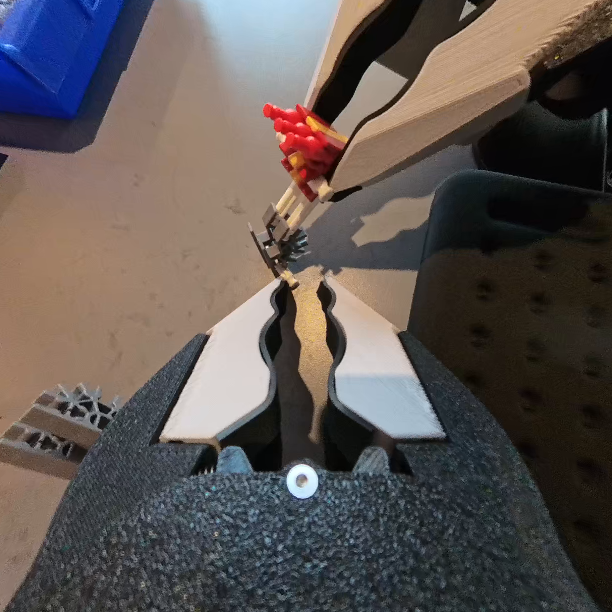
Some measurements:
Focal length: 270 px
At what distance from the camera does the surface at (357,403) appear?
2.8 inches
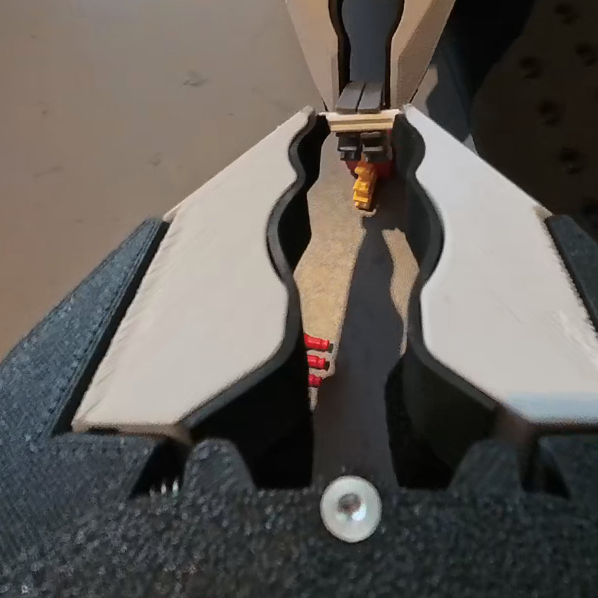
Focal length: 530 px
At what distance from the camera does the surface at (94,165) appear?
9.6 inches
